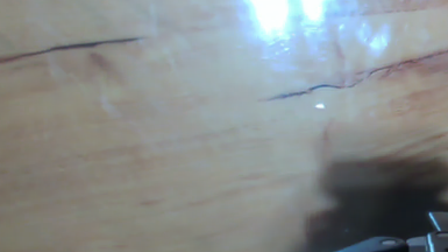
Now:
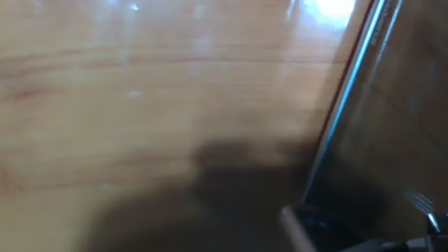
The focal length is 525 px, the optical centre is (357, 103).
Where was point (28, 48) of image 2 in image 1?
[404, 141]
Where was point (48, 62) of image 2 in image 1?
[420, 150]
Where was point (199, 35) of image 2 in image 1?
out of view
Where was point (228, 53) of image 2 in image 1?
out of view
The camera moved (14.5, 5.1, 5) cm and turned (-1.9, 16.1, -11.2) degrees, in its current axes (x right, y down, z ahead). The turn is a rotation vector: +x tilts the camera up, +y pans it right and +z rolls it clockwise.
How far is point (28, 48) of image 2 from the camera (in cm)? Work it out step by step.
In image 1: (404, 141)
Lens distortion: small
Without the rotation = (404, 141) rotated by (1.9, -16.1, 11.2) degrees = (249, 118)
Parallax in x = 249 - 28 = 221 px
Pixels from centre = 249 - 357 = -108 px
Depth = (focal length * move right - pixels from centre * move ahead) / parallax = (525 * 14.5 - (-108) * 5) / 221 = (7612.5 - (-540)) / 221 = 8152.5 / 221 = 36.9 cm
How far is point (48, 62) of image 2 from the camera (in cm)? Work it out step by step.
In image 1: (420, 150)
Lens distortion: small
Without the rotation = (420, 150) rotated by (1.9, -16.1, 11.2) degrees = (264, 130)
Parallax in x = 264 - 48 = 216 px
Pixels from centre = 264 - 357 = -93 px
Depth = (focal length * move right - pixels from centre * move ahead) / parallax = (525 * 14.5 - (-93) * 5) / 216 = (7612.5 - (-465)) / 216 = 8077.5 / 216 = 37.4 cm
